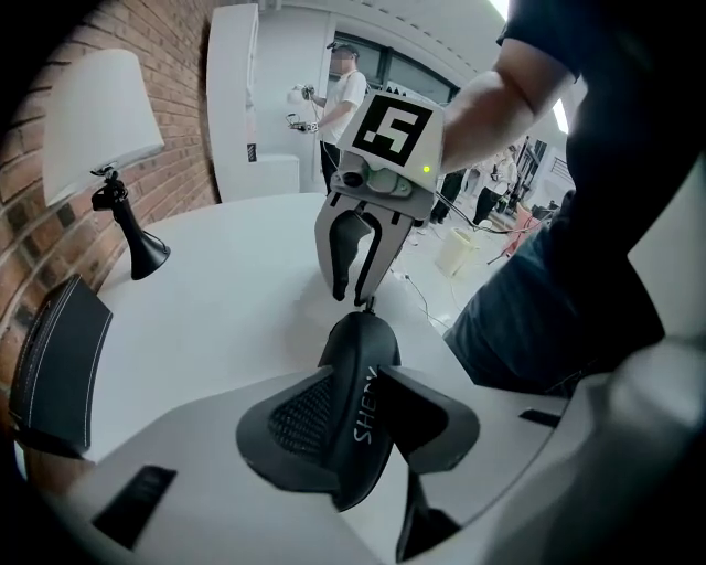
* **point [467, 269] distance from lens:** 1754 mm
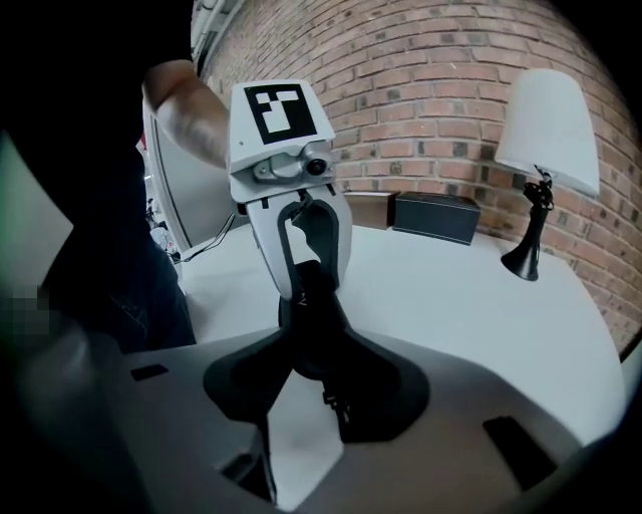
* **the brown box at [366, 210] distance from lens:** 427 mm
